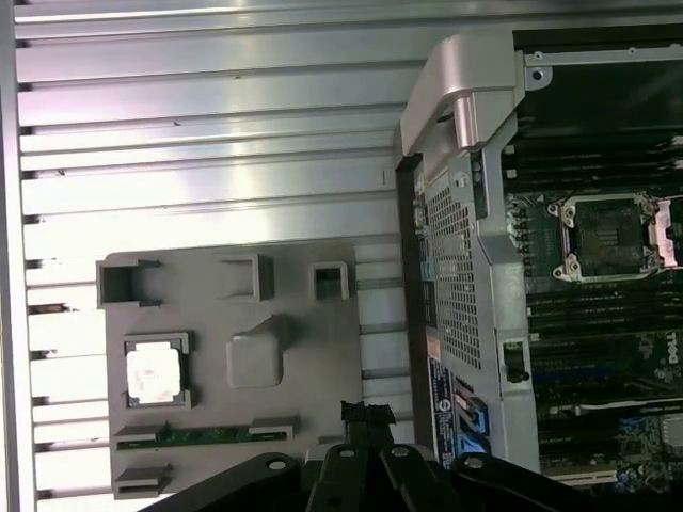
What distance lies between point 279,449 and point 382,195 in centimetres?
23.8

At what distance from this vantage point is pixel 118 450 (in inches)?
13.06

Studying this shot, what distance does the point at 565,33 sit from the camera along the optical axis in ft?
0.701

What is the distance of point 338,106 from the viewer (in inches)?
15.00

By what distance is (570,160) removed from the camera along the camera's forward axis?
1.200ft

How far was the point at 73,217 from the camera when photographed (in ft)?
1.215

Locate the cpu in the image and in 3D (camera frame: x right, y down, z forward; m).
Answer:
(155, 373), at (-0.153, 0.093, 0.346)

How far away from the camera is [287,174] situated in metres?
0.377

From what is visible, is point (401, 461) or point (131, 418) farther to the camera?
point (131, 418)

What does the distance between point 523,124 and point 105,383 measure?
414 mm

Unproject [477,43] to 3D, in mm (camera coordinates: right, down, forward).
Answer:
(69, -111, 213)

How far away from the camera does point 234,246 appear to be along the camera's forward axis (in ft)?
1.215

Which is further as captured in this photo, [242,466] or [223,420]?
[223,420]

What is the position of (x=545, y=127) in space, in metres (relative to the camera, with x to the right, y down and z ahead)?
(0.169, -0.111, 0.347)

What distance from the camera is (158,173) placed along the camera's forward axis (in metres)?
0.373

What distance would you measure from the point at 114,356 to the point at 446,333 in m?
0.277

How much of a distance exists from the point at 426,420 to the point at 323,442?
8.9 cm

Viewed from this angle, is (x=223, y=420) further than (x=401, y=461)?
Yes

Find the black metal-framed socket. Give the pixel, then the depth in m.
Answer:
(608, 236), 0.364 m
